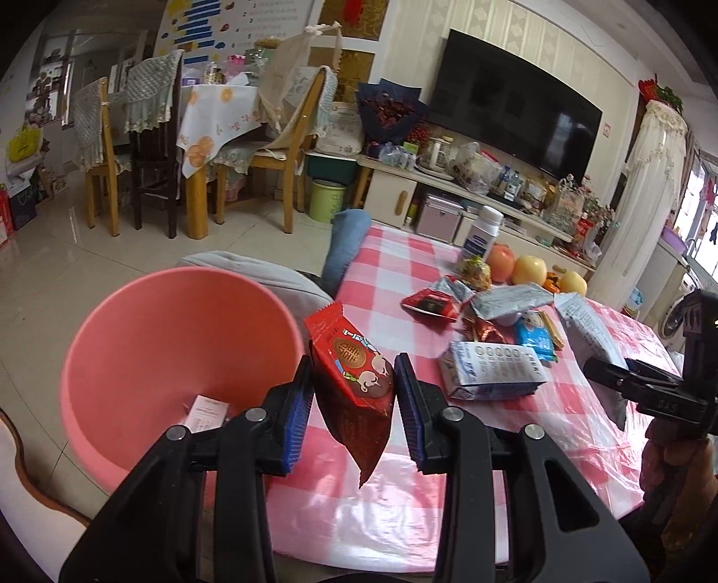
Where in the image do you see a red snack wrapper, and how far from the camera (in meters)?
(352, 381), 0.101 meters

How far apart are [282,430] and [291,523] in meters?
0.136

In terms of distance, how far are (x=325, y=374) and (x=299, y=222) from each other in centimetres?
159.7

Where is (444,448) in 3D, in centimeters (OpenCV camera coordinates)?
(2.6, 4.4, 6.6)

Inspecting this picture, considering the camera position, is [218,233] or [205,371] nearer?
[205,371]

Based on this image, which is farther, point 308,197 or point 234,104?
point 308,197

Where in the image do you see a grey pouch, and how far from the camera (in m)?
[512,301], 0.343 m

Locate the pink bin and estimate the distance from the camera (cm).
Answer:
[175, 354], 27.7 cm

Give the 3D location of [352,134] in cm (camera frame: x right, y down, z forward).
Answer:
(-1.2, -92.7, 142.1)

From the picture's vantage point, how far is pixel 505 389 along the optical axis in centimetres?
24.7

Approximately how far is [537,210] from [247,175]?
1.982m

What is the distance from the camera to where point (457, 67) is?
1157 millimetres

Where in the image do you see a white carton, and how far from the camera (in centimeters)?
[494,375], 25.1 centimeters

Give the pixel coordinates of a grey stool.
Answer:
[251,274]

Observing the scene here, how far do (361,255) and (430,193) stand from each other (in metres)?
1.210

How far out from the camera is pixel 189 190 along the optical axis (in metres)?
1.072

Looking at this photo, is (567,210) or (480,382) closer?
(480,382)

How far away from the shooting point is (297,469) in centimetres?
17.1

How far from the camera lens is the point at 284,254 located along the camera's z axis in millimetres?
1290

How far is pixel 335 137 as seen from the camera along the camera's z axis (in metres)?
1.430

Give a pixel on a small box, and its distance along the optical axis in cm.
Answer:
[207,411], 29.4 cm

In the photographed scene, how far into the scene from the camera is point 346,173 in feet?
4.852

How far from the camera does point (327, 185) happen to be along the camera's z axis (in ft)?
4.973
